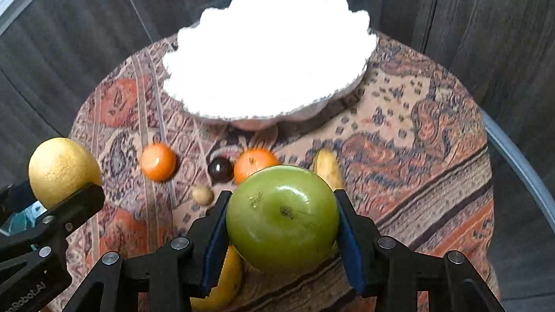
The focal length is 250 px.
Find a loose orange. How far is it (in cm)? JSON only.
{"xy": [158, 162], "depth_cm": 25.2}
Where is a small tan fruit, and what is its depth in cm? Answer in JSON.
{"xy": [203, 195], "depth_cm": 23.9}
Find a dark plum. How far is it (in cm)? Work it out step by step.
Pixel: (221, 169)
Edges: (220, 156), (220, 183)
Size in the image = 183 - 156 = 27 px
Real size ~ 2.9 cm
Distance = focal length * real size / size in the image = 250 * 2.9 / 27 = 26.9 cm
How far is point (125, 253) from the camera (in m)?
0.217
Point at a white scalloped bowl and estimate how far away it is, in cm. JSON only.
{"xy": [271, 64], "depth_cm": 35.5}
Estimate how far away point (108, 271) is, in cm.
5.2
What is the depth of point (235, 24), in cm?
38.3
